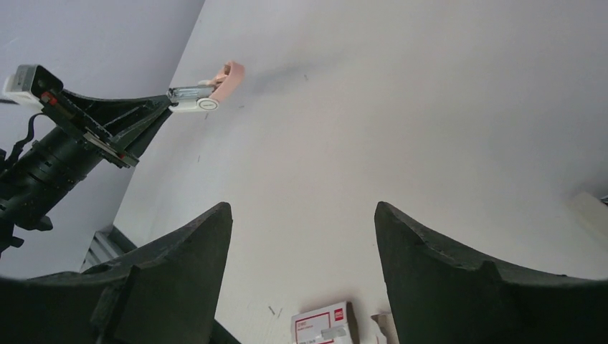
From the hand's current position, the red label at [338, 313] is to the right.
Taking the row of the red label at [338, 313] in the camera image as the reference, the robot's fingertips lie above it.
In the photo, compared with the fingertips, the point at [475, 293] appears lower.
